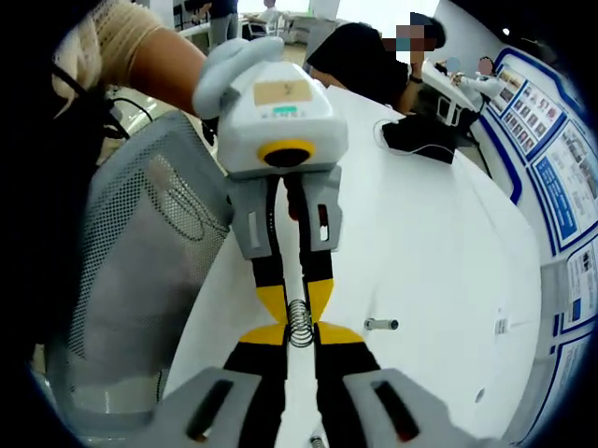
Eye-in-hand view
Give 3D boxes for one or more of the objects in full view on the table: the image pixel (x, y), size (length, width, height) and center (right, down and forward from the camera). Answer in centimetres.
silver metal cylinder: [371, 324], [1.4, 1.2, 5.9], [9.3, 11.8, 19.5] cm

